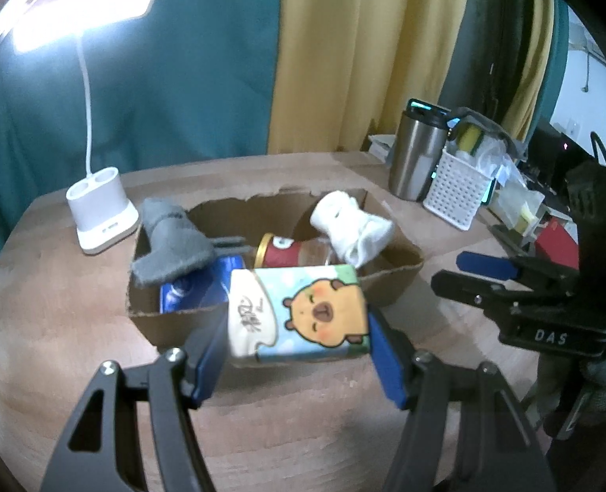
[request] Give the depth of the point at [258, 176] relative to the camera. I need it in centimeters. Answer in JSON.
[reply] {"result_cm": 41.6}
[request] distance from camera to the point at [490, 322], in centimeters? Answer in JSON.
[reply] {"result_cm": 23.2}
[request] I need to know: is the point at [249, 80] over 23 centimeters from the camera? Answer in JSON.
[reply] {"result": true}
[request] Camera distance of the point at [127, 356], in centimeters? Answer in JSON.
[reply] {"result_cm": 16.2}
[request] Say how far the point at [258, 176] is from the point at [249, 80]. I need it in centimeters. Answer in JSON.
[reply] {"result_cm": 18.6}
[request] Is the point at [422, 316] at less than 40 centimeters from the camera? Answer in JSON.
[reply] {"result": true}
